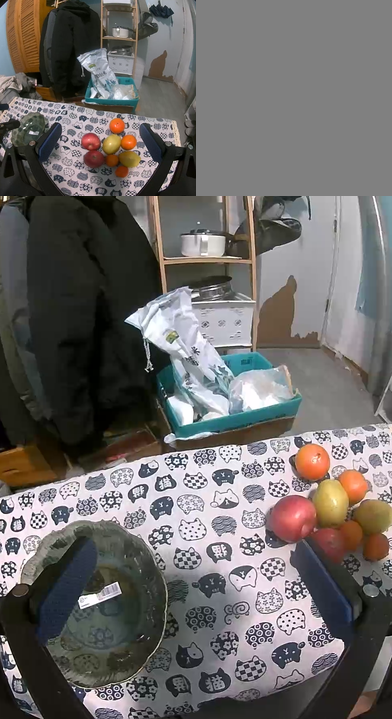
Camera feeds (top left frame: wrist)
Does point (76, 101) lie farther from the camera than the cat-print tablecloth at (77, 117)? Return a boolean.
true
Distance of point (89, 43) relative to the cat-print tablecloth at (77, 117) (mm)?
It's about 543mm.
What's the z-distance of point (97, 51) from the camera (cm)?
I'd estimate 59.9cm.
